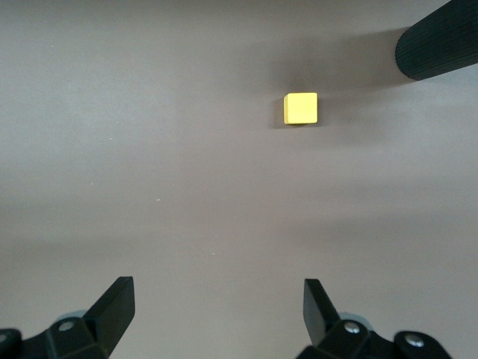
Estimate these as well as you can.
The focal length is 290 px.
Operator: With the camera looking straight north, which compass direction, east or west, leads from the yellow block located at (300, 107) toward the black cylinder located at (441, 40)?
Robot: east
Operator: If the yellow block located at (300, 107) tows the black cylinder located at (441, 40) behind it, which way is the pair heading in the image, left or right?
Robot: left
